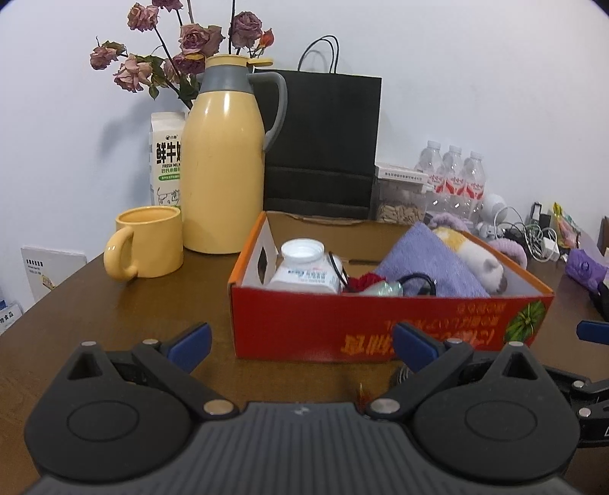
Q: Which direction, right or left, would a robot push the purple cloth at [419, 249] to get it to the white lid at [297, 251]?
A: left
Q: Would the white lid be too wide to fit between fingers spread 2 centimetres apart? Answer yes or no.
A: yes
